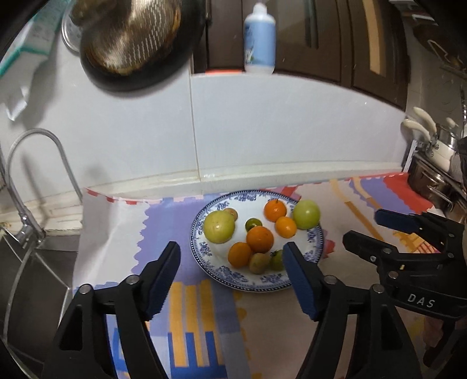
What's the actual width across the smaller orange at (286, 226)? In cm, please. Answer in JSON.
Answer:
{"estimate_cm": 3.7}
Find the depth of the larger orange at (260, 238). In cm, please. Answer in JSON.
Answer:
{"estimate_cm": 24.0}
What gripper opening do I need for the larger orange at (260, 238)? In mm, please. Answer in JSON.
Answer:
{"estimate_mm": 36}
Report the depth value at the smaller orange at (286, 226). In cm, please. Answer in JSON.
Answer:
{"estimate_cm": 27.0}
